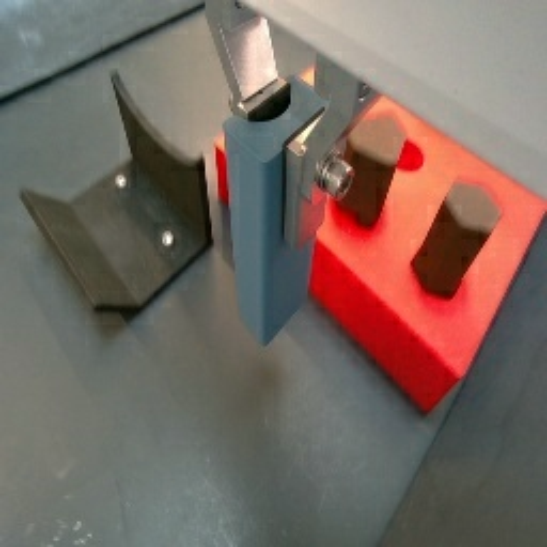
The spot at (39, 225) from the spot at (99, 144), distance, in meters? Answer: 0.126 meters
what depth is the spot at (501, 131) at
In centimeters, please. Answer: 6.0 centimeters
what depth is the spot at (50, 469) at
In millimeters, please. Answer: 214 millimeters
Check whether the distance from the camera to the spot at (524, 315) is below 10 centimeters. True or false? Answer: false
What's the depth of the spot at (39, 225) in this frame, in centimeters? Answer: 25.9 centimeters
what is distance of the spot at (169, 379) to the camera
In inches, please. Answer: 9.6 inches
